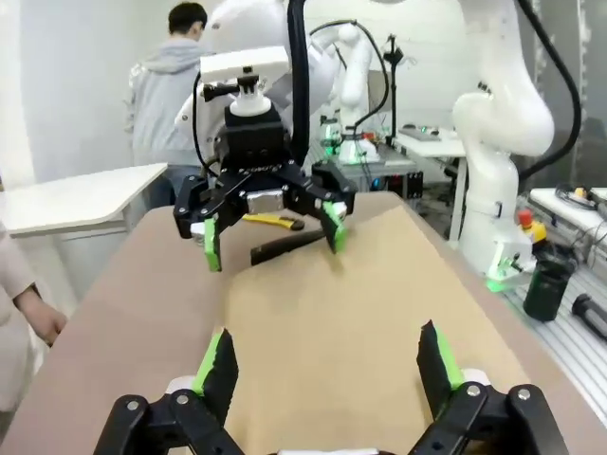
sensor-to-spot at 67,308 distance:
139.1 cm
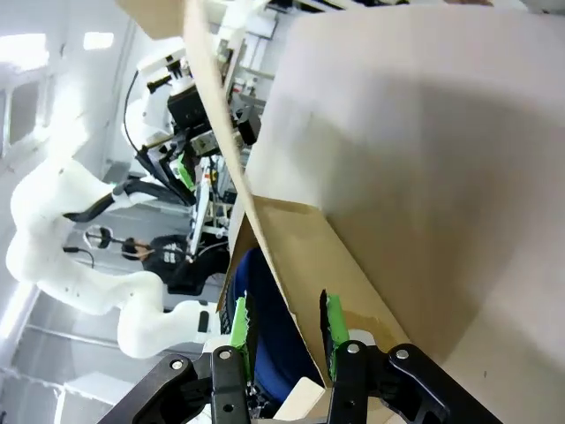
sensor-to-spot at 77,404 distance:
255.4 cm
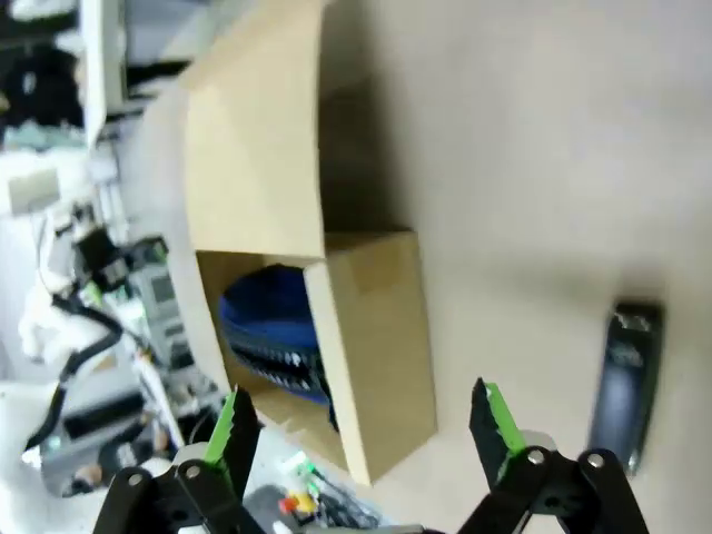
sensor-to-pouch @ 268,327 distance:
31.6 cm
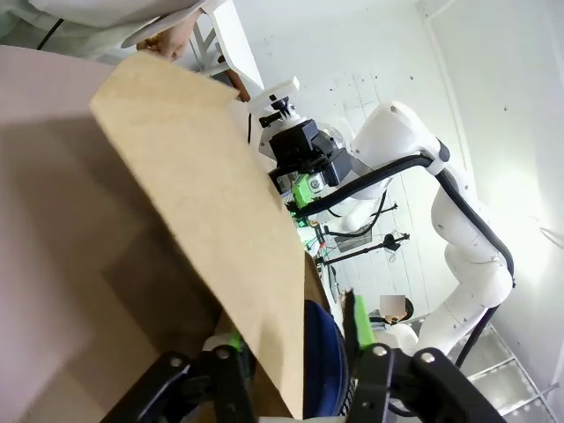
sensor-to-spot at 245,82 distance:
298.0 cm
